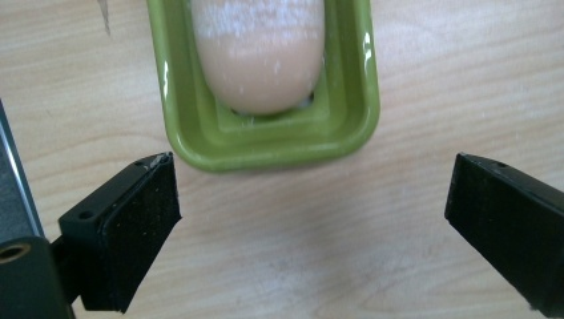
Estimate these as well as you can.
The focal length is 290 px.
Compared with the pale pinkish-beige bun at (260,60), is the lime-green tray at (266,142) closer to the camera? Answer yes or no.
No
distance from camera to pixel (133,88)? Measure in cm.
16.0cm
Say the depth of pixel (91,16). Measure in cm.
15.7cm
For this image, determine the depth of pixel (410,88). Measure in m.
0.155m
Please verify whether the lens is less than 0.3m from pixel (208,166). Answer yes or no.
Yes
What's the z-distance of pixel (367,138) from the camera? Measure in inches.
5.0in
